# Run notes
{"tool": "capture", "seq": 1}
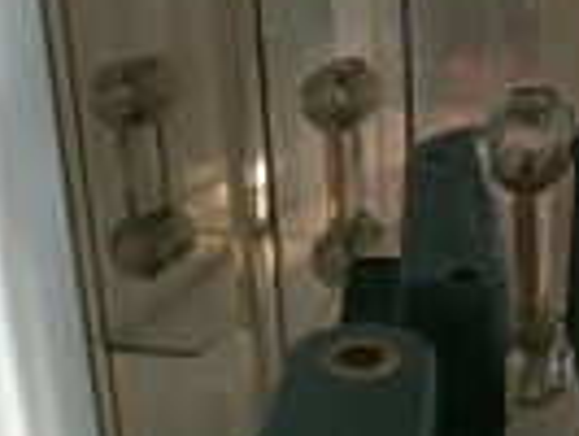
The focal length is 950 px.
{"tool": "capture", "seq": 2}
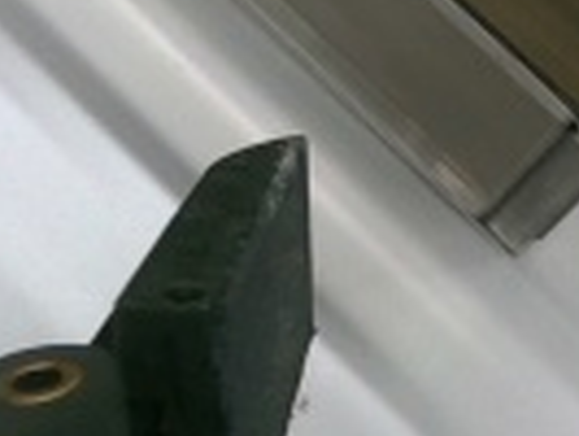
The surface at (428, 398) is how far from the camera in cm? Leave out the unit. 16.4
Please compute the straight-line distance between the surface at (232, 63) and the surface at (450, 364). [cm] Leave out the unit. 7.0
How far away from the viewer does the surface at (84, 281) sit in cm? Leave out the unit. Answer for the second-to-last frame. 17.8
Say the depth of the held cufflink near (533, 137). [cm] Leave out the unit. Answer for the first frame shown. 11.0
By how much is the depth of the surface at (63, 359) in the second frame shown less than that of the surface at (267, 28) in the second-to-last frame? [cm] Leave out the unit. 7.1
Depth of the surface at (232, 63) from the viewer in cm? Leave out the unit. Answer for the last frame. 18.5
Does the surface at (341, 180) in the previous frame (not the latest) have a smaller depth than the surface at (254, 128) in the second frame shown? Yes
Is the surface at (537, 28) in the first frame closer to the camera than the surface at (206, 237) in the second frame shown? No
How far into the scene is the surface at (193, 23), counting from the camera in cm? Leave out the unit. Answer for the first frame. 14.8
